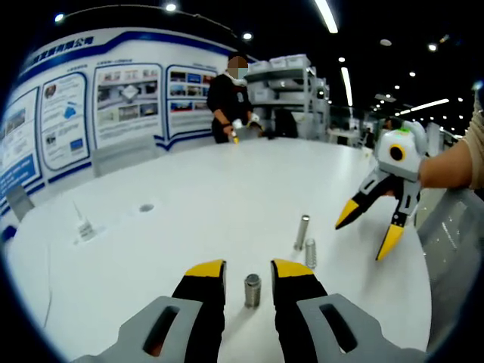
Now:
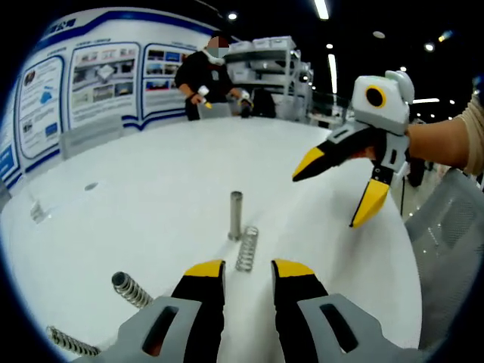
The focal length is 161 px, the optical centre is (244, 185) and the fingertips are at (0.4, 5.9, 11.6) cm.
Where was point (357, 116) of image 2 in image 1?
[381, 166]
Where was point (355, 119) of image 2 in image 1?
[379, 169]
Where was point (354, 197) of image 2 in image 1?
[378, 222]
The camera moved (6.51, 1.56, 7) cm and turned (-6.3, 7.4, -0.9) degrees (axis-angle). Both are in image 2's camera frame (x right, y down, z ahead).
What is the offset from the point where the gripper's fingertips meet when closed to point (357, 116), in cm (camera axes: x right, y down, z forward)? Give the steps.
Match in image 1: (381, 166)
Lens distortion: too large to triangulate
Depth by eye ≈ 15.8 cm
Right of the camera ≈ 14.7 cm
Down from the camera ≈ -8.9 cm
From the fingertips = (right, down, depth) - fingertips = (14.7, -8.9, 15.8) - (0.4, 5.9, 11.6) = (14.3, -14.8, 4.2) cm
Would the fingertips close on that exact spot? no
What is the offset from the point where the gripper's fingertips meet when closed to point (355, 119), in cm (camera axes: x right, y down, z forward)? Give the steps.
Match in image 1: (379, 169)
Lens distortion: too large to triangulate
Depth by eye ≈ 16.6 cm
Right of the camera ≈ 15.0 cm
Down from the camera ≈ -8.8 cm
From the fingertips = (right, down, depth) - fingertips = (15.0, -8.8, 16.6) - (0.4, 5.9, 11.6) = (14.6, -14.7, 5.0) cm
Would the fingertips close on that exact spot? no
